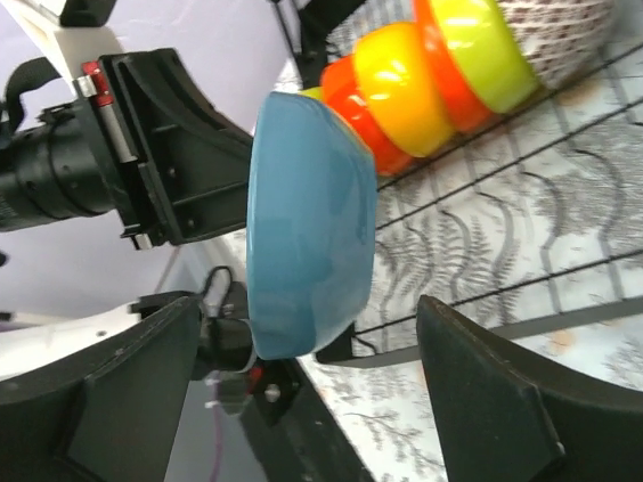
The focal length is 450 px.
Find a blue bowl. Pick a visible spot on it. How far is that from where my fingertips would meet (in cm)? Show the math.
Where the fingertips would meet: pixel (307, 307), depth ≈ 14.9 cm
Blue bowl: pixel (311, 234), depth ≈ 14.9 cm
Forward = object depth - fingertip depth = 14.9 - 14.9 = 0.0 cm
Right of the fingertips ≈ 0.1 cm
Down from the fingertips ≈ -2.4 cm
Total distance = √(forward² + right² + down²) = √(0.0² + 0.1² + (-2.4)²) = 2.4 cm
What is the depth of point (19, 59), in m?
0.534
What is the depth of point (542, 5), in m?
0.253
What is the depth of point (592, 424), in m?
0.057
